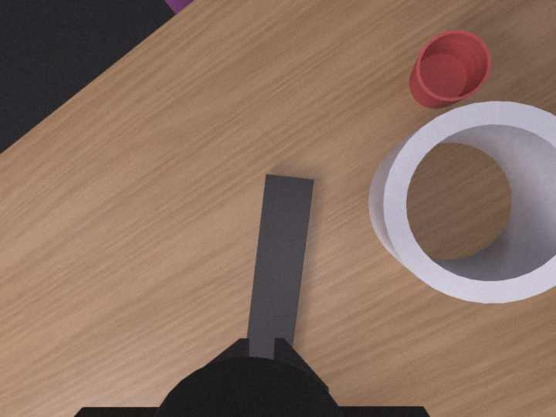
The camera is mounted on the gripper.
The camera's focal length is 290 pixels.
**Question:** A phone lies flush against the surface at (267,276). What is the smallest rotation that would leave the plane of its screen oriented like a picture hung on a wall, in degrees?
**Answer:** 90°

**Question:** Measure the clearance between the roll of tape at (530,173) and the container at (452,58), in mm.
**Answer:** 9mm

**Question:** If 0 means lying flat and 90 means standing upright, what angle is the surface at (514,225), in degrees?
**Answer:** 90°

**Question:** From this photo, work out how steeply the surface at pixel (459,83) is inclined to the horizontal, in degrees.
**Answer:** 0°

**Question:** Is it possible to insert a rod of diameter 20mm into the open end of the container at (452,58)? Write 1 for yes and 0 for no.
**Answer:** 1

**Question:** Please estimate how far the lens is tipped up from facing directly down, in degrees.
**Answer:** 9°

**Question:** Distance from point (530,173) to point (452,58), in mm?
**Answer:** 83mm

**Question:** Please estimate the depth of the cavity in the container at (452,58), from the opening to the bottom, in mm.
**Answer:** 19mm

